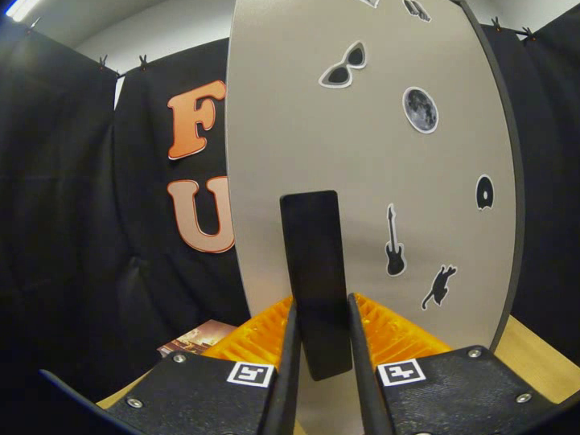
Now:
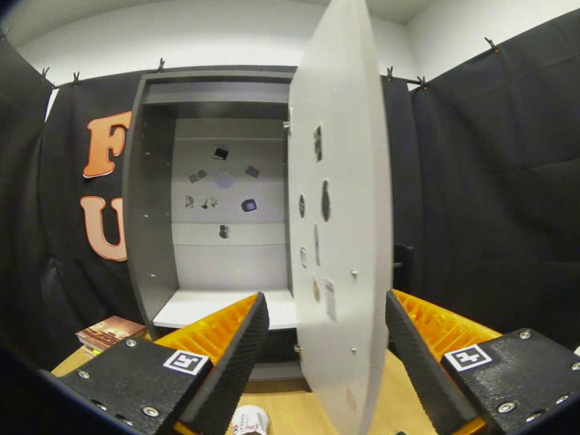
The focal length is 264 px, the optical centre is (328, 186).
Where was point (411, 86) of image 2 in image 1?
[520, 37]
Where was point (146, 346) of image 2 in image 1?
on the gripper
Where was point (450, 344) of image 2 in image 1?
on the gripper
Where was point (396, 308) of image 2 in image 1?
on the gripper
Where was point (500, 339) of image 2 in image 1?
on the gripper
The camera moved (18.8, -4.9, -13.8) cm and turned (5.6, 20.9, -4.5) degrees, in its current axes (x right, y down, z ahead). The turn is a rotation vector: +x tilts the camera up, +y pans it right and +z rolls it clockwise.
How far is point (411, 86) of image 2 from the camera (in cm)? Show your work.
Same point in image 1: (520, 37)
Lens distortion: too large to triangulate
Depth ~ 139.4 cm
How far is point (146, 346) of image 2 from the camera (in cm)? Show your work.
Same point in image 1: it moves with the camera, so can't triangulate
Depth ~ 6.3 cm
